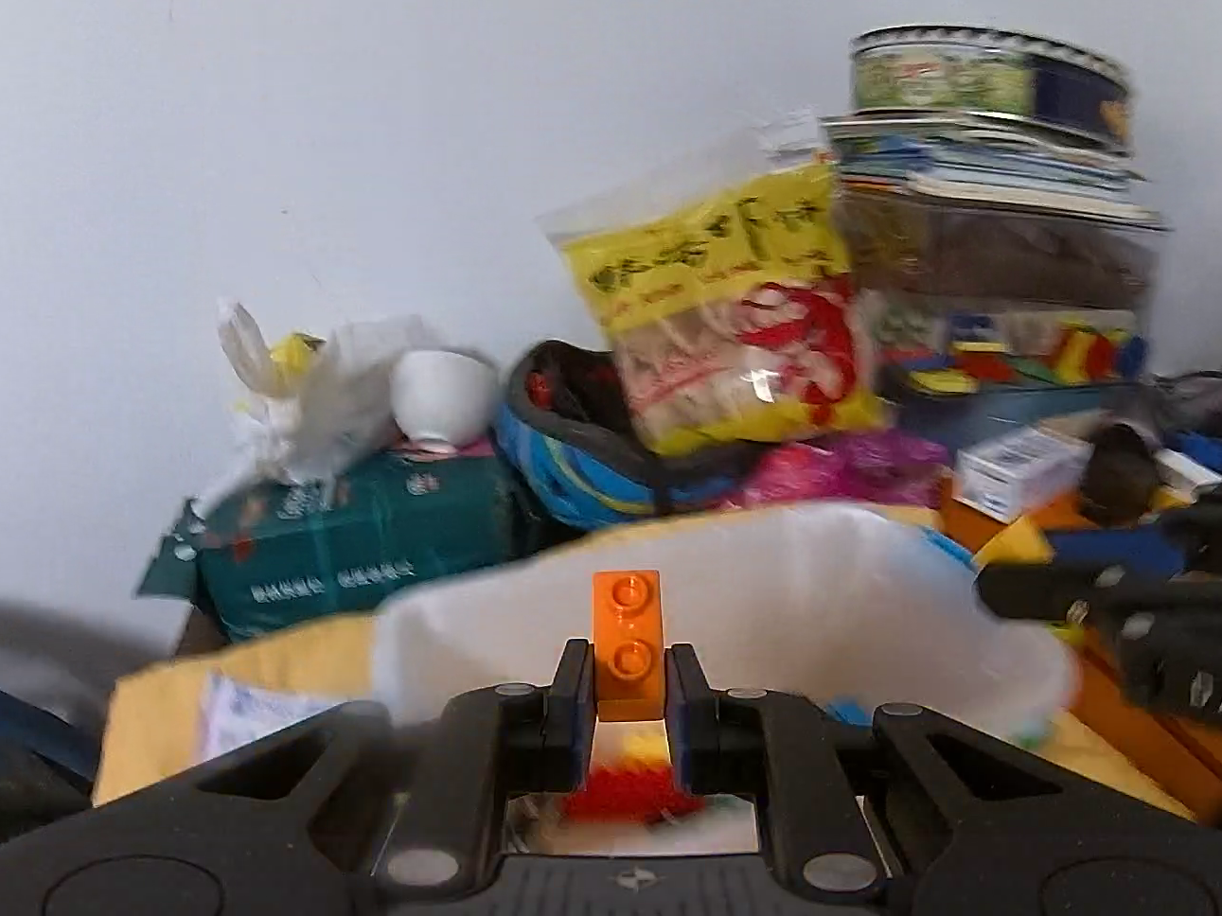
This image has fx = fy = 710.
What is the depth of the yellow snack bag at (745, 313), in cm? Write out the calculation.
Real size ≈ 21.5 cm
Endpoints: (610, 343), (853, 291)
Apparent size = √((853 − 610)² + (343 − 291)²) = 249 px
Depth = focal length × real size / apparent size = 710 × 21.5 / 249 = 61.3 cm
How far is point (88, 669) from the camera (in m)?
0.67
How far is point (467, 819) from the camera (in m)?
0.07
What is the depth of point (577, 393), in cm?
59.6
